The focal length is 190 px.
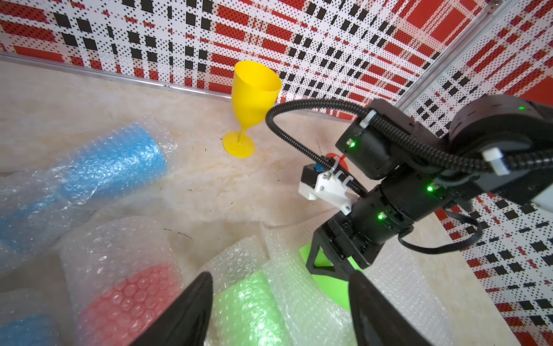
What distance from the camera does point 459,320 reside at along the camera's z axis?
0.422m

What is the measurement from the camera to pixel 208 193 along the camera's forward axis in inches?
14.22

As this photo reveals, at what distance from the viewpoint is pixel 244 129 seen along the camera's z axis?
0.409 meters

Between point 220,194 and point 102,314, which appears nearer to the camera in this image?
point 102,314

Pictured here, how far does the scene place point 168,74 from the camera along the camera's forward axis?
50.1 cm

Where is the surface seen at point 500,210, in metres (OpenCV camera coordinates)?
(0.617, 0.102, 0.540)

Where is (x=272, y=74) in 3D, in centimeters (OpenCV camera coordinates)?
(-1.4, -17.0, 36.3)

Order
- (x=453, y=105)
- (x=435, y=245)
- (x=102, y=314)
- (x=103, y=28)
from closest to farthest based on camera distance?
(x=102, y=314) < (x=103, y=28) < (x=435, y=245) < (x=453, y=105)

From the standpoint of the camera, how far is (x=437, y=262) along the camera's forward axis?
49.7cm

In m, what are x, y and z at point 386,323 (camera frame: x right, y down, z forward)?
(0.035, 0.047, 0.064)

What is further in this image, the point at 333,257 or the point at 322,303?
the point at 322,303

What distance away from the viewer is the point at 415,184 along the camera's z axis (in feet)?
0.634

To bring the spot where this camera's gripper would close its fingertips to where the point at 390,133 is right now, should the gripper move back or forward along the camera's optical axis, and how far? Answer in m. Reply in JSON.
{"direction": "forward", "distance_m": 0.091}

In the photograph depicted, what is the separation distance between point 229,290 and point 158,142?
217 millimetres

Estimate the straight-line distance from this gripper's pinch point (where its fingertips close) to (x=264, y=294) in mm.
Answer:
162

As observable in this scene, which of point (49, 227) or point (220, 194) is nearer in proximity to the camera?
point (49, 227)

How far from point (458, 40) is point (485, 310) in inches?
28.22

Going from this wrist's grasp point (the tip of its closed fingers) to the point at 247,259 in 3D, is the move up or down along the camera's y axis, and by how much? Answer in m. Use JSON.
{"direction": "down", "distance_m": 0.052}

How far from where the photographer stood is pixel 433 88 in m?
0.691

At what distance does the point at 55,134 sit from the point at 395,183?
506 mm

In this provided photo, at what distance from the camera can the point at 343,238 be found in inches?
9.41

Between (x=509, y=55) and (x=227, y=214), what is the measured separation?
838mm

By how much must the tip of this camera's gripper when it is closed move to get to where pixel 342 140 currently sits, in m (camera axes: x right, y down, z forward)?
(0.071, -0.083, 0.124)

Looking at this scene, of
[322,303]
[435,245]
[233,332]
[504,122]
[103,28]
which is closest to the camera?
[504,122]

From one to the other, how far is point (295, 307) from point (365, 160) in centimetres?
24.5

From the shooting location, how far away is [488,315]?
0.464 metres

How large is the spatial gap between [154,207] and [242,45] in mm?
412
